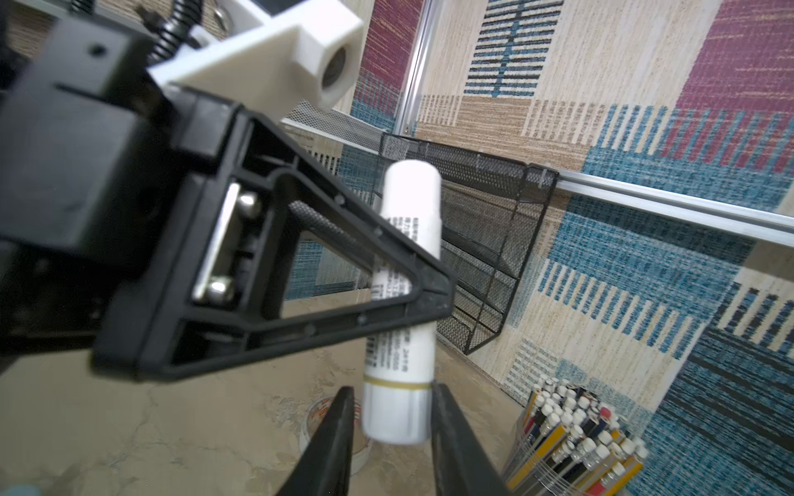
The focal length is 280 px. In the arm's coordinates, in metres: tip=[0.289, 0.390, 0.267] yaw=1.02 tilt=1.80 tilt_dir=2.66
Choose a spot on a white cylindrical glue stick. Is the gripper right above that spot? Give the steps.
White cylindrical glue stick: pixel (401, 352)
Spot straight below the gripper: (389, 404)
Offset right in the picture ~ -0.001 m
Offset up in the picture ~ 0.000 m
Picture right, in the arm's axes = (cos(yaw), sin(yaw)) = (cos(1.02), sin(1.02)) = (0.523, 0.852)
Picture up, in the arm's axes = (-sin(yaw), cos(yaw)) = (-0.852, 0.523)
Move = offset right * picture right + offset up * picture up = -0.001 * (0.523, 0.852) + 0.000 * (-0.852, 0.523) = (-0.001, -0.001) m
Goal = tip + move = (0.289, 0.390) + (-0.001, -0.001) = (0.288, 0.389) m
Distance to move = sqrt((-0.001)**2 + (-0.001)**2) = 0.001 m
Lined up (within 0.02 m)? 0.001 < 0.02, so yes
